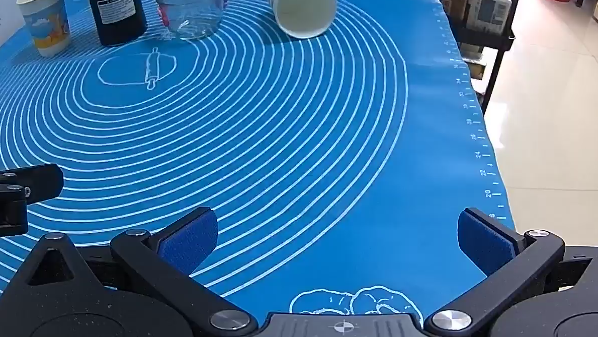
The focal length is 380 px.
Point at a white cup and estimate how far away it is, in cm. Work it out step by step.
Position in the image: (301, 1)
Edge pixels: (270, 5), (336, 5)
Apparent span = 336 − 270 = 66 px
Physical span ≈ 7.1 cm
Distance from the camera = focal length × physical span ÷ apparent span = 380 × 7.1 ÷ 66 = 40.9 cm
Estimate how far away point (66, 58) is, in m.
0.367
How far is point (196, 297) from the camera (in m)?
0.062
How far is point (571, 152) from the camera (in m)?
0.948
